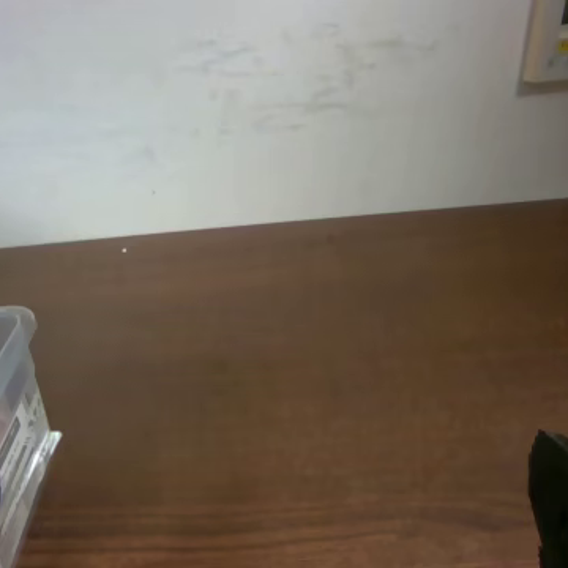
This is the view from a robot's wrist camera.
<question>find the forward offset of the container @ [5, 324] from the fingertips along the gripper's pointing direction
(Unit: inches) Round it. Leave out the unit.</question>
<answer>7</answer>
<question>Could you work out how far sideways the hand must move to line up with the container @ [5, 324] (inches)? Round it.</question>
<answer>left: 5</answer>
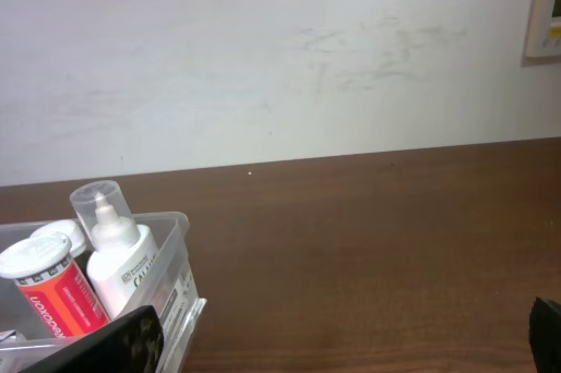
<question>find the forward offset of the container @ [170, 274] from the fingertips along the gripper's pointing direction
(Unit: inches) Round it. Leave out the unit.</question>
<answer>6</answer>
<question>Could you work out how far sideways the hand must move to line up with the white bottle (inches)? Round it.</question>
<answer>left: 6</answer>
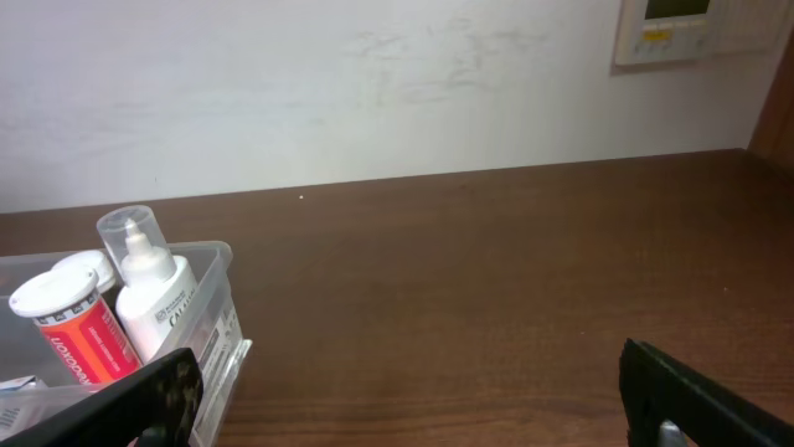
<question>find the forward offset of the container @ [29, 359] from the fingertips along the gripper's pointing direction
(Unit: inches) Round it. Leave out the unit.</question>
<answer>7</answer>
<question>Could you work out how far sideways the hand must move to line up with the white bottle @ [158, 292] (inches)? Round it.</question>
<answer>left: 6</answer>
